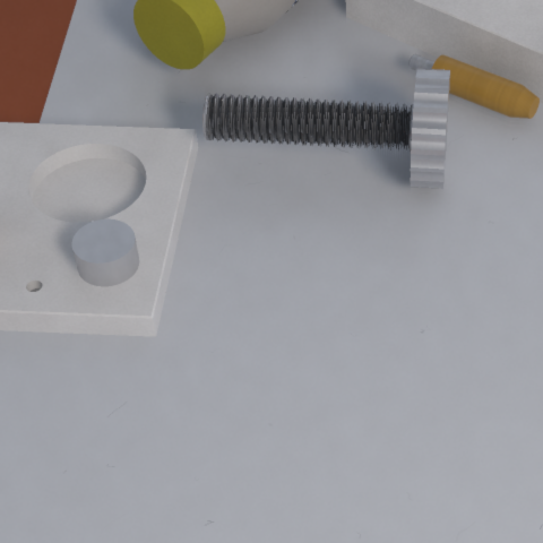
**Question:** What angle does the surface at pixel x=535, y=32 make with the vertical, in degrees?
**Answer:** 90

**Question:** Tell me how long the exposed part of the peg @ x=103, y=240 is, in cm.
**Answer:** 1

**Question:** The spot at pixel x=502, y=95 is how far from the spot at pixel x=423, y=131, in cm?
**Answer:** 6

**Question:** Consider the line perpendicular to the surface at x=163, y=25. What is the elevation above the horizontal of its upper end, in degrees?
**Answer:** 0

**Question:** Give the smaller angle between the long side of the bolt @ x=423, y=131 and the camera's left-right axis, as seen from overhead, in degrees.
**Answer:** 8

